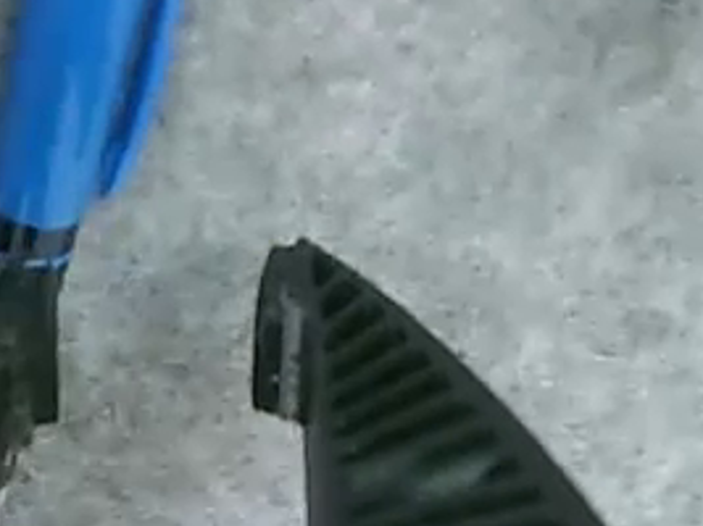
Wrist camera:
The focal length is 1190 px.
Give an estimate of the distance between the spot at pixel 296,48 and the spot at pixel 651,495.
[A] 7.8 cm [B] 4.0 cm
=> A
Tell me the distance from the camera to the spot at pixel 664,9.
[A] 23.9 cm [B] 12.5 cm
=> B
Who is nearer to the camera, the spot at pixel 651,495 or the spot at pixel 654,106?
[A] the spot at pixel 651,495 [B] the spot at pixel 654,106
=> B
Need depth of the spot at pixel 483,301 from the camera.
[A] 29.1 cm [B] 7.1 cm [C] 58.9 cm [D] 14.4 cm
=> D
